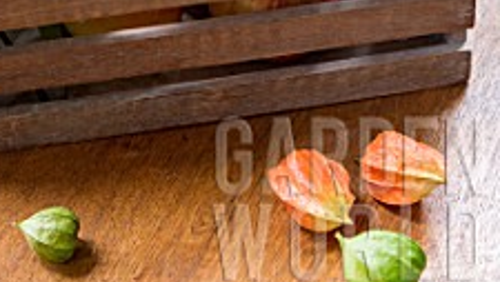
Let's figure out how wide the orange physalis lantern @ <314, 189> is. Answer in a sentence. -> The orange physalis lantern @ <314, 189> measures 4.0 cm across.
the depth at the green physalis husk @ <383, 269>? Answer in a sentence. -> Looking through the camera, the green physalis husk @ <383, 269> is about 105.9 cm away.
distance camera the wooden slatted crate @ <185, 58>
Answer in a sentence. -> The z-distance from the camera to the wooden slatted crate @ <185, 58> is 116.4 cm.
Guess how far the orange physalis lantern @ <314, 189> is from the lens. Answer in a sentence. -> The z-distance from the camera to the orange physalis lantern @ <314, 189> is 112.4 cm.
